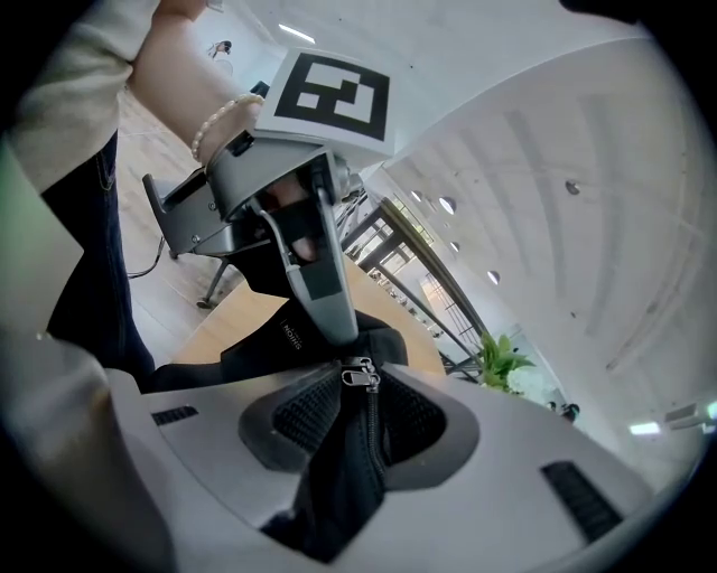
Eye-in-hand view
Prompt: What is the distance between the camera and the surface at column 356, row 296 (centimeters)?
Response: 51.0

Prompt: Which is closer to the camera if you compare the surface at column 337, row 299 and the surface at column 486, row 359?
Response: surface at column 337, row 299

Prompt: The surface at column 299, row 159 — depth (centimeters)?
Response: 7.5

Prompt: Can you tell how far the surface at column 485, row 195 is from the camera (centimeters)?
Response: 356.7

